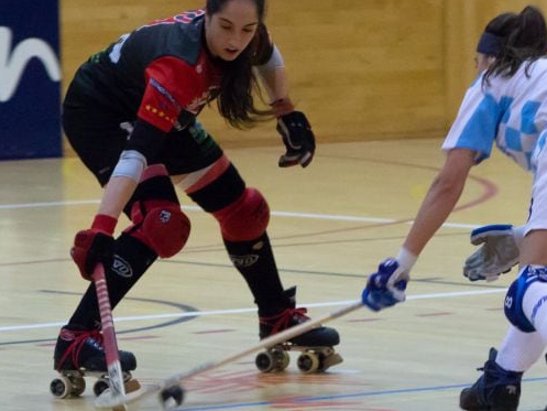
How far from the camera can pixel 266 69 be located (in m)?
11.9

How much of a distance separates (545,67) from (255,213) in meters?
2.57

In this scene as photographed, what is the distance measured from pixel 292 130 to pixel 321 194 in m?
11.2

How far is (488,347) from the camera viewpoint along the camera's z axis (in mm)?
12919

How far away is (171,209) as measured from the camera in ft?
38.1

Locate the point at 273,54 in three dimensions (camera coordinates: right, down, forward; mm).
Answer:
(0, -522, 11926)

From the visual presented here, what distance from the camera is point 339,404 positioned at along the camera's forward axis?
11.1 metres

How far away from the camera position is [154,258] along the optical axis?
1168 centimetres

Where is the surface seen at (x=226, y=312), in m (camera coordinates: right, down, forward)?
(-0.20, 0.46, 14.75)

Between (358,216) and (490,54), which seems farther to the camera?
(358,216)

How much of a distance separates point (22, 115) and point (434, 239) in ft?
28.0

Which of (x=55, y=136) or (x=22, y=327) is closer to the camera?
(x=22, y=327)

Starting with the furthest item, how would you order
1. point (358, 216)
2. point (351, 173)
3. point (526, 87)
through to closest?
point (351, 173) > point (358, 216) > point (526, 87)

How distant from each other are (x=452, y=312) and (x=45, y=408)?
12.2ft

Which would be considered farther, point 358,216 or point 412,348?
point 358,216

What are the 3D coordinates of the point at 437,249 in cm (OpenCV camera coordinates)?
(86, 23, 1811)

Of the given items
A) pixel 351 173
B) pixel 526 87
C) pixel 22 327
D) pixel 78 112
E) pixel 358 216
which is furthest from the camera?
pixel 351 173

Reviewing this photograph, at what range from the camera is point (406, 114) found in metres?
30.0

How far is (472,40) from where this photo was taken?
30198 mm

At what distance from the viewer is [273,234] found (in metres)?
19.6

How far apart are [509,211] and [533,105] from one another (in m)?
11.2

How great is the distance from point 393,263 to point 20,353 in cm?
342

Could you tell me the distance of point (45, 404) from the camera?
11.2 metres
